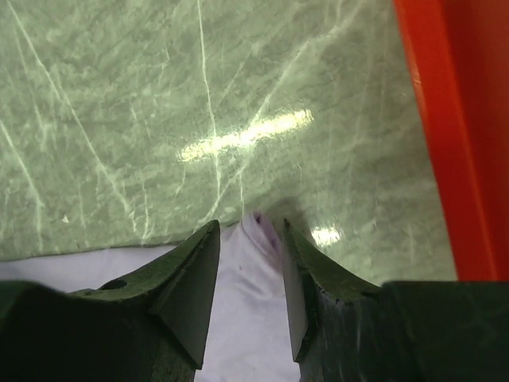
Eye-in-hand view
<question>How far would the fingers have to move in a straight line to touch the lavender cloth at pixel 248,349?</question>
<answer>18.6 centimetres</answer>
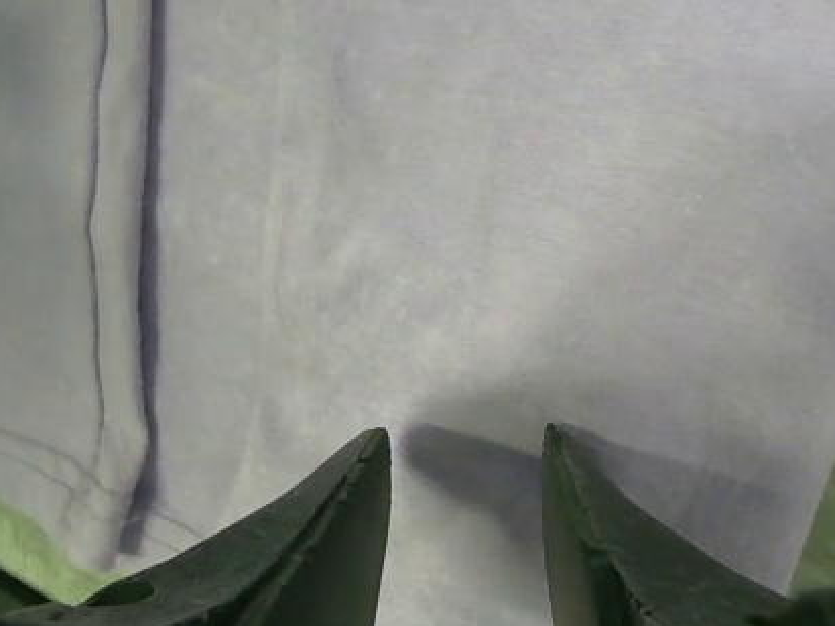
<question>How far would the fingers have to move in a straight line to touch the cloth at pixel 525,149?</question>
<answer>5.6 centimetres</answer>
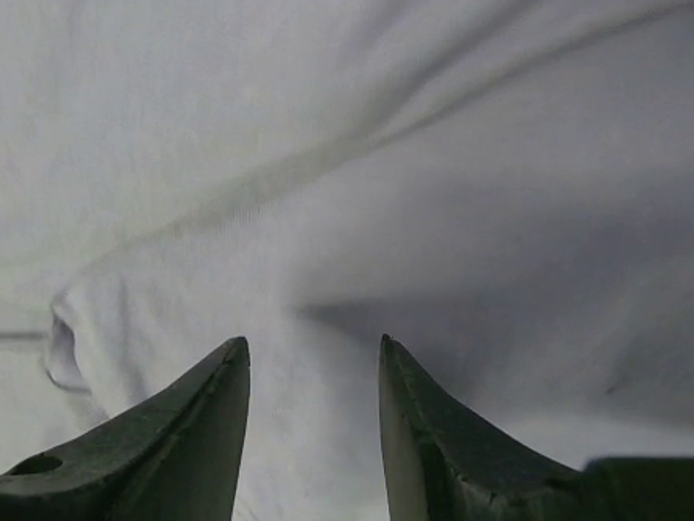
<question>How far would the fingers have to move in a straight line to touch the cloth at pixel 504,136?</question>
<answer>6.9 centimetres</answer>
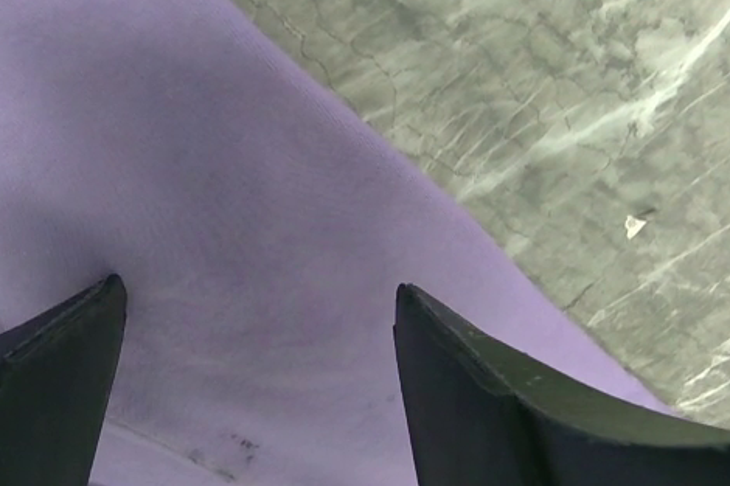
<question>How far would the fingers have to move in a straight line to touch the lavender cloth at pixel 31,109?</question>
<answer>6.6 centimetres</answer>
